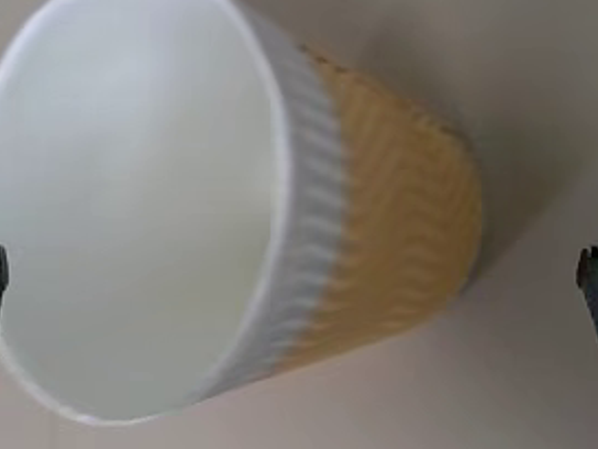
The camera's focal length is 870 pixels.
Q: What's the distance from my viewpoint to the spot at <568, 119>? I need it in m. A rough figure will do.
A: 0.18 meters
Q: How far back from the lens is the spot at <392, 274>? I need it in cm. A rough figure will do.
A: 15 centimeters
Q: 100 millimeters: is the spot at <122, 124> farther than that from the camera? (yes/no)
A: yes
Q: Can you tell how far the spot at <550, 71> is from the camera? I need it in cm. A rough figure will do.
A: 19 centimeters
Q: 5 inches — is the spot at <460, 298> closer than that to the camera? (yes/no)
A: no
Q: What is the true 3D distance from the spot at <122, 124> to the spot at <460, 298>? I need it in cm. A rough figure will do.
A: 8 centimeters
